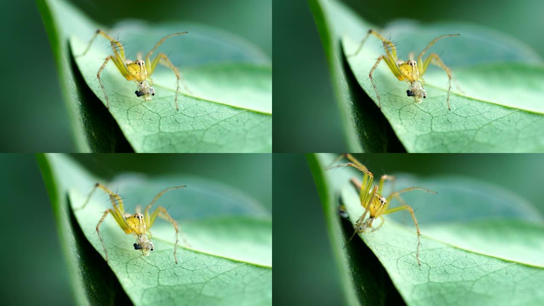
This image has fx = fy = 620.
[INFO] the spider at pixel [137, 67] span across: 15mm
